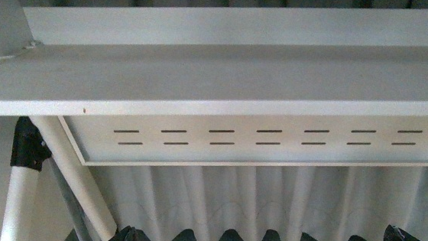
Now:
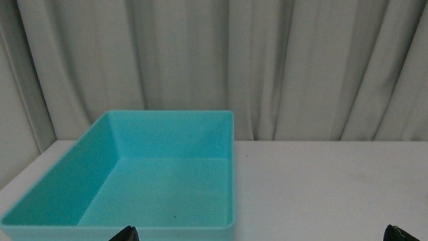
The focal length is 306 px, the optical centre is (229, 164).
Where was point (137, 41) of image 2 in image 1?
hidden
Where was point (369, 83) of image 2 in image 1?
hidden
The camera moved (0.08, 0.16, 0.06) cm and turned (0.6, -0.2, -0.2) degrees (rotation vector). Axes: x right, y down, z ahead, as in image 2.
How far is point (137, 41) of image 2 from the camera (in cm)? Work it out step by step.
Same point in image 1: hidden, so can't triangulate
Depth ≈ 56.1 cm
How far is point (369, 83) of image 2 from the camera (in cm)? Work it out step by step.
Same point in image 1: hidden, so can't triangulate
Depth ≈ 60.1 cm
